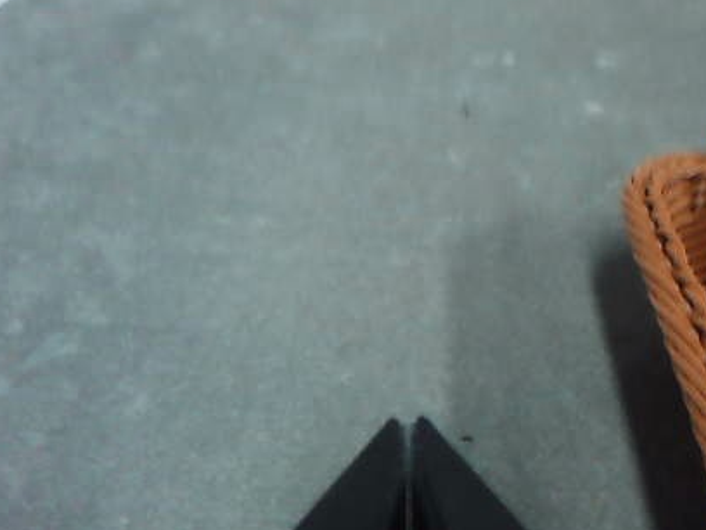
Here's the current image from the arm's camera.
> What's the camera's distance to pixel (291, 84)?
About 51.2 cm from the camera.
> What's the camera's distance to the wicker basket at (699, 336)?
About 21.5 cm from the camera.
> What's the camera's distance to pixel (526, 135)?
About 45.3 cm from the camera.
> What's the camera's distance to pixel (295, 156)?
About 43.5 cm from the camera.
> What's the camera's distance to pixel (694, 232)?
About 29.1 cm from the camera.
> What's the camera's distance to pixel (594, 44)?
About 56.8 cm from the camera.
